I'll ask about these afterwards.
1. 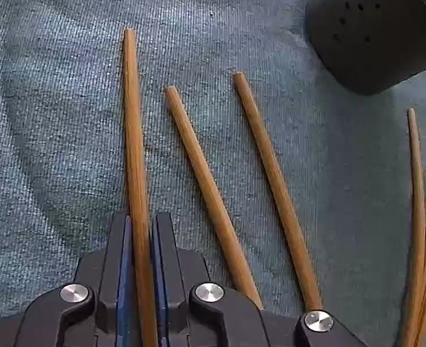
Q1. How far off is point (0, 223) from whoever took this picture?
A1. 108 millimetres

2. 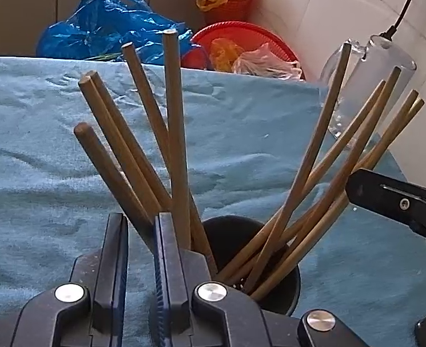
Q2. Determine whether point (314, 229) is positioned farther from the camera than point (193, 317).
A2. yes

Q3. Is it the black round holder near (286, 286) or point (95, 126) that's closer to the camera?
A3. the black round holder near (286, 286)

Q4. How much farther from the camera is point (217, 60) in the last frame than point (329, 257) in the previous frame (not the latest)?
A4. 701 millimetres

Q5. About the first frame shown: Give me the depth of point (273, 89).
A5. 168 millimetres

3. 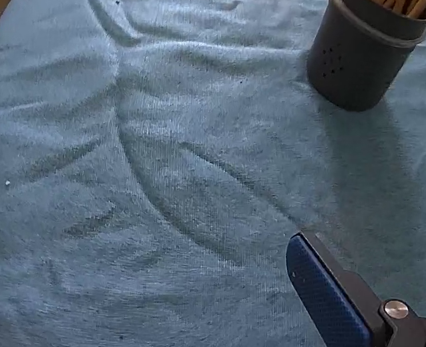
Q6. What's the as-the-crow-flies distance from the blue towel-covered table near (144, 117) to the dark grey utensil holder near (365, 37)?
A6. 165 millimetres

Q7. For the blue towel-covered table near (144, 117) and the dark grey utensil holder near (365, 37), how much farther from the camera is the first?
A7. 35 millimetres

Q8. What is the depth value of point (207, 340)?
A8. 180 millimetres

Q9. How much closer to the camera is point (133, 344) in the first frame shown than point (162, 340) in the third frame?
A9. 56 millimetres

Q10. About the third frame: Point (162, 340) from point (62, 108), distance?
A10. 176 millimetres

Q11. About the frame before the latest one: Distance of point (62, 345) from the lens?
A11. 64 millimetres

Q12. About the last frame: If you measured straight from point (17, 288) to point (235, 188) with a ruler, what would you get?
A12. 148 millimetres

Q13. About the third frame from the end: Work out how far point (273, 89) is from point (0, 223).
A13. 135 millimetres

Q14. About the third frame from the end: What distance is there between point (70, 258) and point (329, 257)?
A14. 118 millimetres

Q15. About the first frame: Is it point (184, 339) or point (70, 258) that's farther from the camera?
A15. point (70, 258)

